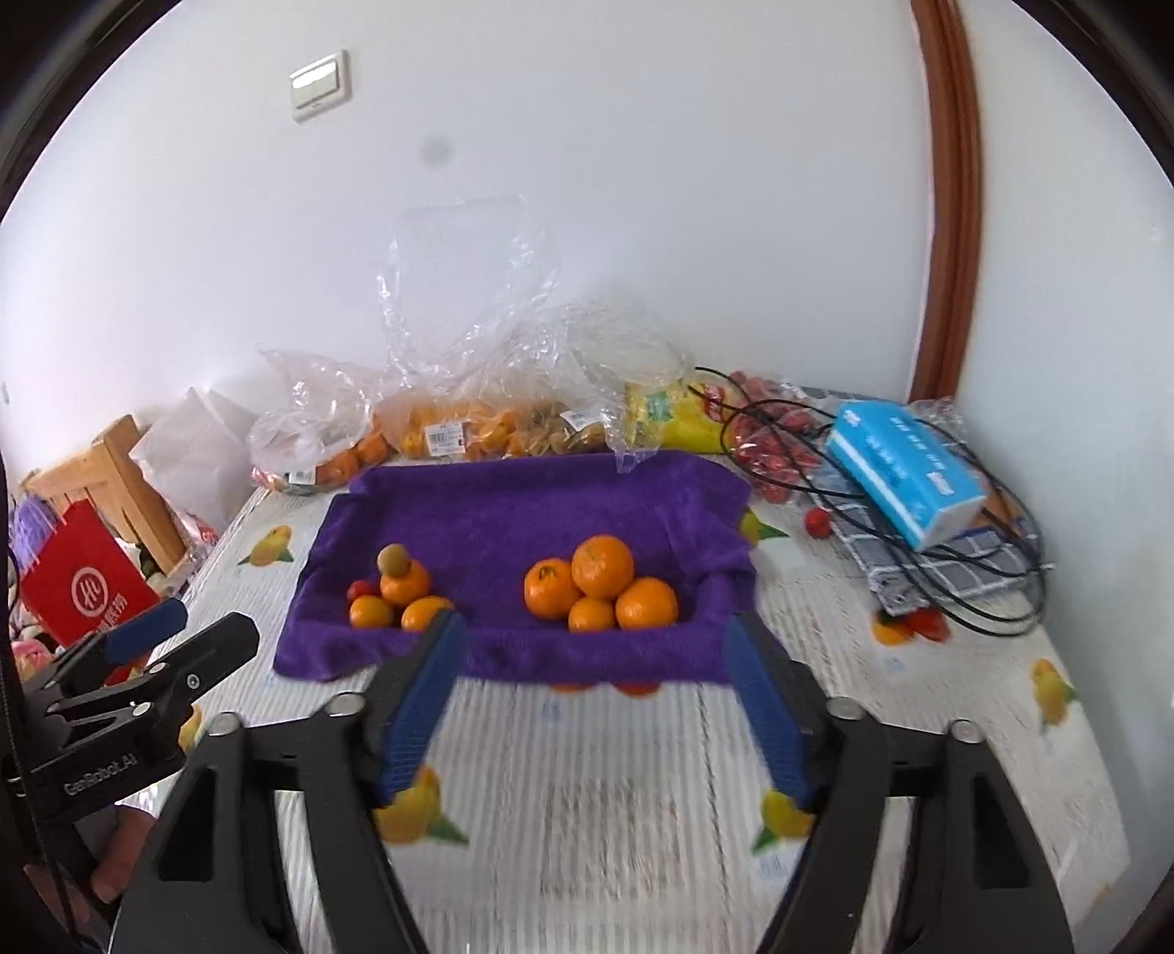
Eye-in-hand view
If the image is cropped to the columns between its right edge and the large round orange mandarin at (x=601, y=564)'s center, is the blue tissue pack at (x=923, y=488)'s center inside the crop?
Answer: Yes
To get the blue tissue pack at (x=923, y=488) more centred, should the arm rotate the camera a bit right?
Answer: Yes
